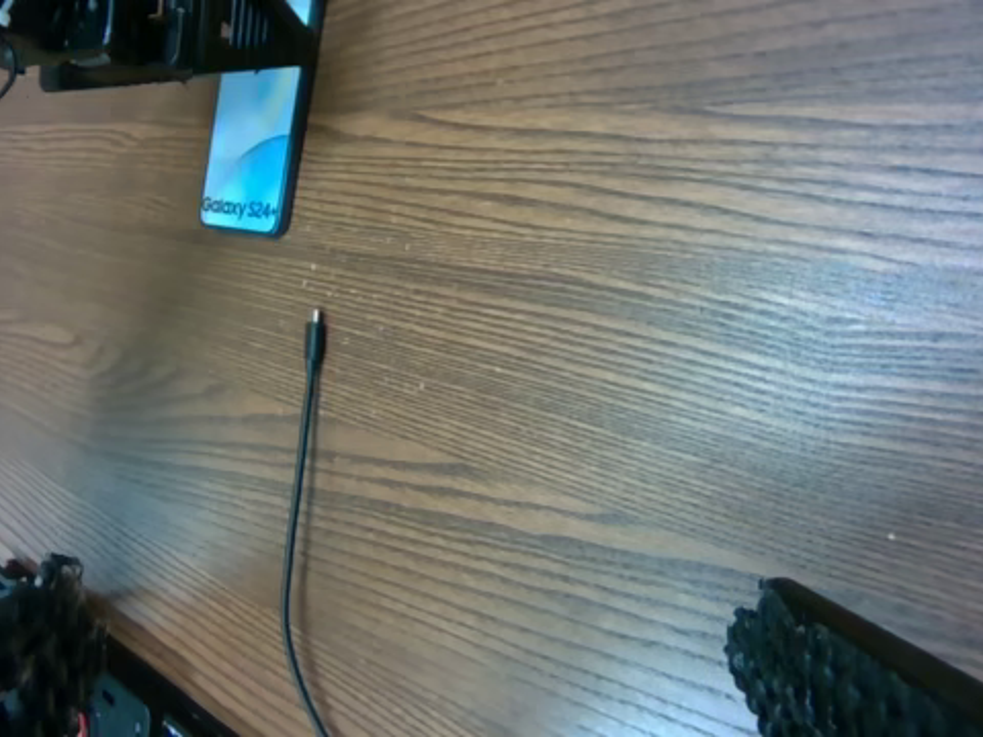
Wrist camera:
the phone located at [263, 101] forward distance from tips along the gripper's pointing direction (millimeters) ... 340
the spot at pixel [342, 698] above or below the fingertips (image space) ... below
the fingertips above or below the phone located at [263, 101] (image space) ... below
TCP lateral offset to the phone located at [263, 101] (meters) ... 0.100 to the left
